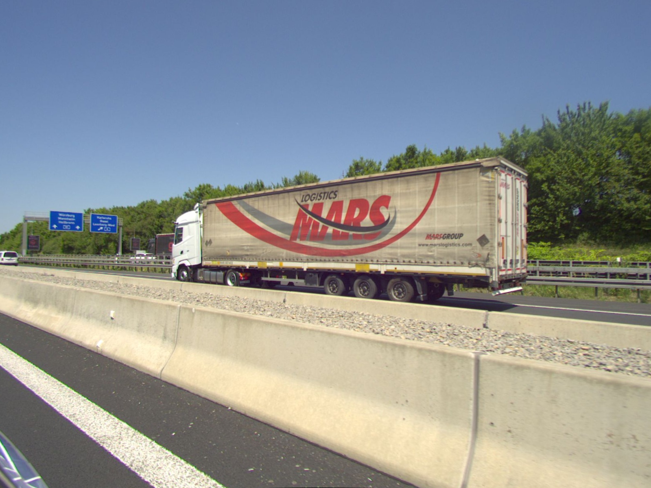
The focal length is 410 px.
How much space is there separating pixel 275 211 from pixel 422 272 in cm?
661

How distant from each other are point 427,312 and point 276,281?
698cm

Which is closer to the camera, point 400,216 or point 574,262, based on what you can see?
point 574,262

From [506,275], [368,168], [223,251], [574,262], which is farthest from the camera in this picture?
[368,168]

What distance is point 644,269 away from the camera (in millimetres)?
14332

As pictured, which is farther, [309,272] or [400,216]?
[309,272]

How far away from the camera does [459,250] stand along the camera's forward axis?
1108 centimetres

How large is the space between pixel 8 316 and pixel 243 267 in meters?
9.03

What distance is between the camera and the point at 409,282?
12.1m

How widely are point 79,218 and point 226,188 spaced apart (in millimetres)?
29300

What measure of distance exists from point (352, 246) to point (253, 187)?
194 ft

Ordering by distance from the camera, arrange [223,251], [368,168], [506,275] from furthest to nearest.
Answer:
1. [368,168]
2. [223,251]
3. [506,275]

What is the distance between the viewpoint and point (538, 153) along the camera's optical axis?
38411 millimetres

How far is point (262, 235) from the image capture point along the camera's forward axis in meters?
16.3

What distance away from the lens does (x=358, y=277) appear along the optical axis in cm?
1333

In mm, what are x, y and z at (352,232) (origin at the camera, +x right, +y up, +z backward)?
(915, 373, -13421)

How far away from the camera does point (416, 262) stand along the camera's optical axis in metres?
11.9

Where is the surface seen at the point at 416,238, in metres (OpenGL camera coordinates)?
(2.67, 0.16, -11.93)

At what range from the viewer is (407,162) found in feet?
167

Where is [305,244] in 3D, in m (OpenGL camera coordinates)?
(-0.74, -0.02, -14.80)

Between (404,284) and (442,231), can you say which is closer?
(442,231)

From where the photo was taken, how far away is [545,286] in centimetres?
1013

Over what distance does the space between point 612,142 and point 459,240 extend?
29.9 meters
